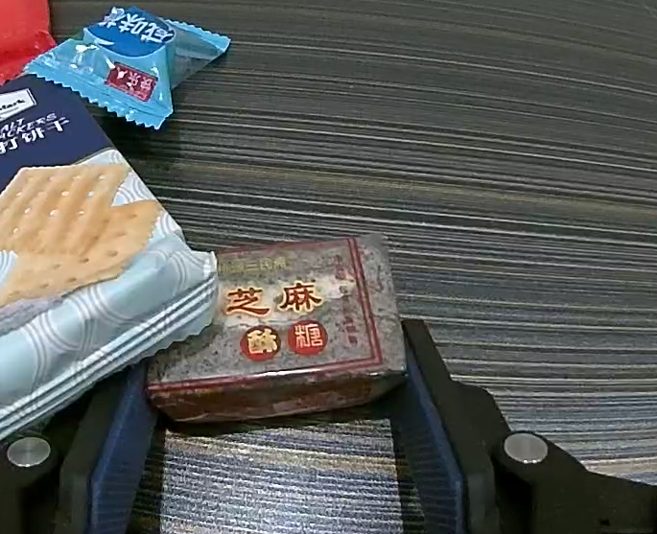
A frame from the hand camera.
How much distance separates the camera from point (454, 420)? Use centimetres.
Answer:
8.9 cm
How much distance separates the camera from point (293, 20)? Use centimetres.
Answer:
19.8 cm
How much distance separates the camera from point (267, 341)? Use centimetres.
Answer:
10.5 cm
